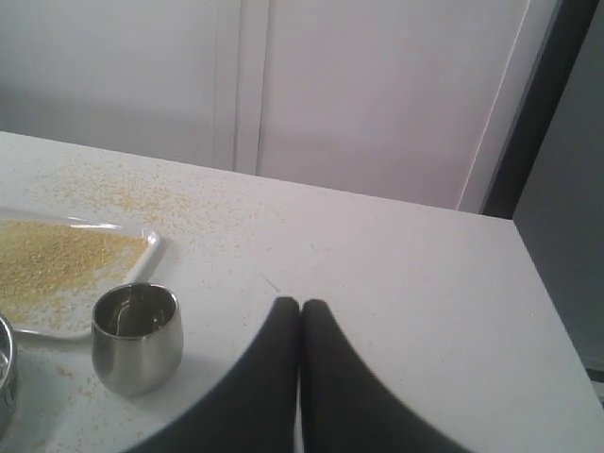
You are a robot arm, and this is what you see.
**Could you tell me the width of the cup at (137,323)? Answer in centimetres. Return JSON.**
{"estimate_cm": 7.4}

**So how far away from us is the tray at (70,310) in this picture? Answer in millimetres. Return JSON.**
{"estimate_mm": 483}

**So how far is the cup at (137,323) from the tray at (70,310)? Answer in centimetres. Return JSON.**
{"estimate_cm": 10.4}

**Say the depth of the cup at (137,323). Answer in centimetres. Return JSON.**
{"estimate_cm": 42.8}

